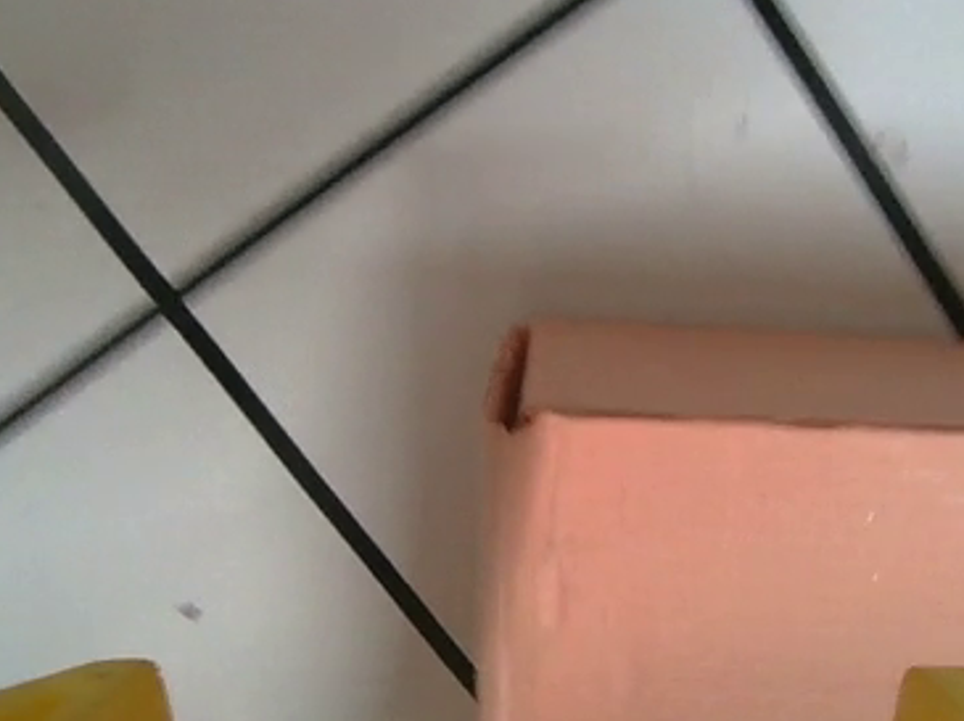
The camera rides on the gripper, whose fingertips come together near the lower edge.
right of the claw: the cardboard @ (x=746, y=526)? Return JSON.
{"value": true}

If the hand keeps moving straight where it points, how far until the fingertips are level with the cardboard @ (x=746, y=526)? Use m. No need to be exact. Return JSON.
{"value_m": 0.07}

